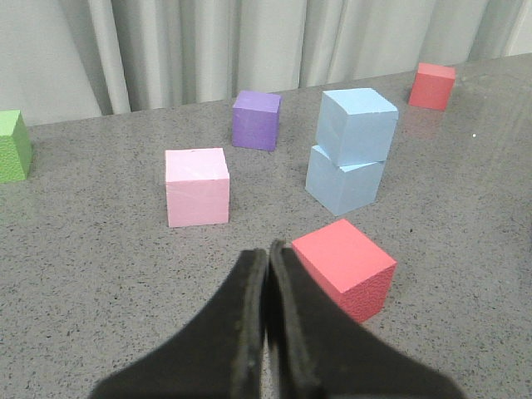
So how far is the pink cube at 196,172 from the green cube at 15,145, in cm? approx. 21.2 centimeters
Estimate the pink cube at 196,172's real width, not how big it looks in the image. Answer in cm. approx. 6.1 centimeters
For a two-finger grasp, how wide is the big purple cube at 255,110, in cm? approx. 6.3 centimeters
How far is the green cube at 15,145 from me, looking through this camera, in cm? approx. 45.1 centimeters
